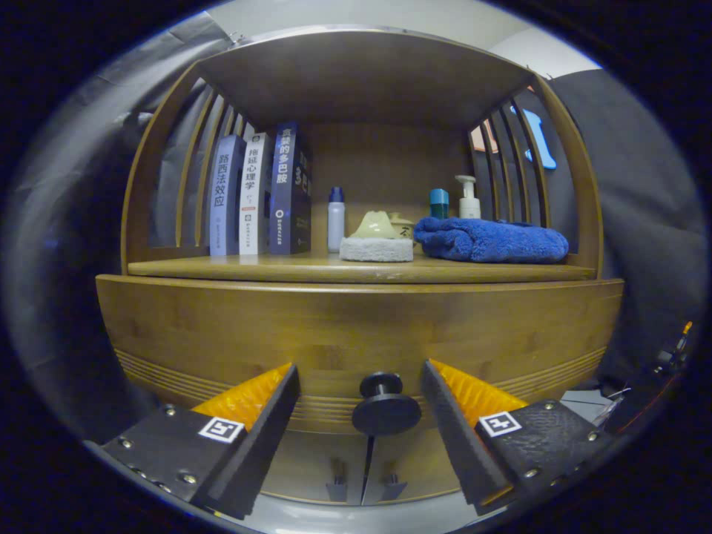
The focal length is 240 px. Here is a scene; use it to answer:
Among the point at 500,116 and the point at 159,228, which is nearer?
the point at 500,116

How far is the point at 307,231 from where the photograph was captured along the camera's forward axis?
0.48 m

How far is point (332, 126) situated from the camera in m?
0.51

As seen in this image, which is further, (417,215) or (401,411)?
(417,215)

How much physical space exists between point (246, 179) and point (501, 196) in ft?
1.56

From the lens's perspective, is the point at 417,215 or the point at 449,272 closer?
the point at 449,272

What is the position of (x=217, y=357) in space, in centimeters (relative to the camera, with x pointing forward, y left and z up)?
(14.3, 10.0, -7.3)

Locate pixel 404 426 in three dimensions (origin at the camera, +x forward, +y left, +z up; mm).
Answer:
(109, -28, -105)

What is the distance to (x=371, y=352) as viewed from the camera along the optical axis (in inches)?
5.61

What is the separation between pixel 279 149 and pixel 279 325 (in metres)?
0.35

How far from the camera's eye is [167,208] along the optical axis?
0.51 metres

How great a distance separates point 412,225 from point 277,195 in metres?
0.24

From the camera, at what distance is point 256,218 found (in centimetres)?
35.9

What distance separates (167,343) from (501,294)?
255 millimetres

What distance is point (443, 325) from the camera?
0.14 metres

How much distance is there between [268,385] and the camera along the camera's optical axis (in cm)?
11.3

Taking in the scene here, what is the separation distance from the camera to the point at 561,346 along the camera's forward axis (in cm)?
14.6
